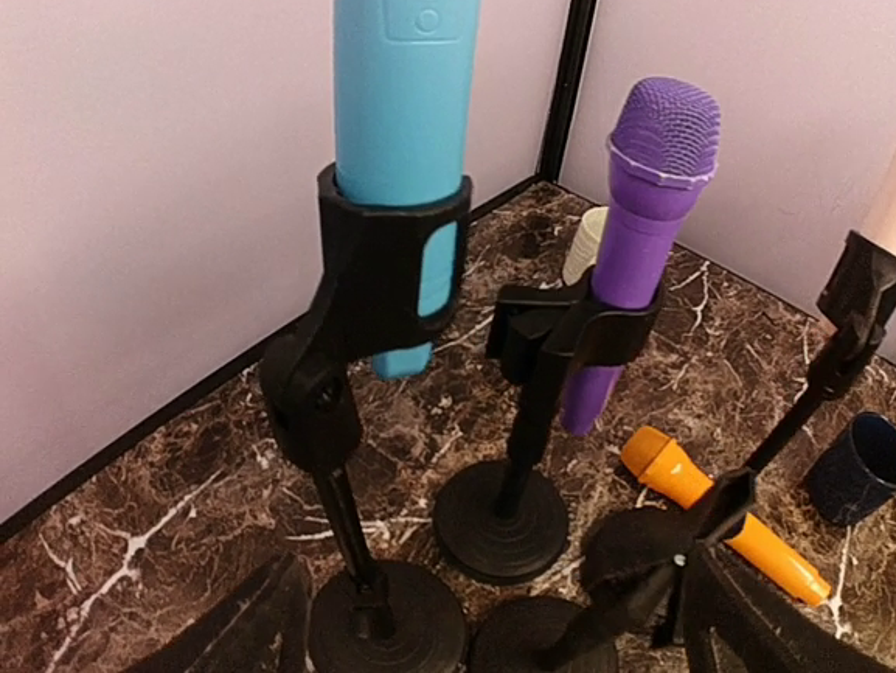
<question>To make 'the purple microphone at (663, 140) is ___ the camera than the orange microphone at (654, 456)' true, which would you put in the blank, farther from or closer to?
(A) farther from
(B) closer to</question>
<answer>B</answer>
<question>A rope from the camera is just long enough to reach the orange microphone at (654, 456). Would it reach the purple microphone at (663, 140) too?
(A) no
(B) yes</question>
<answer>B</answer>
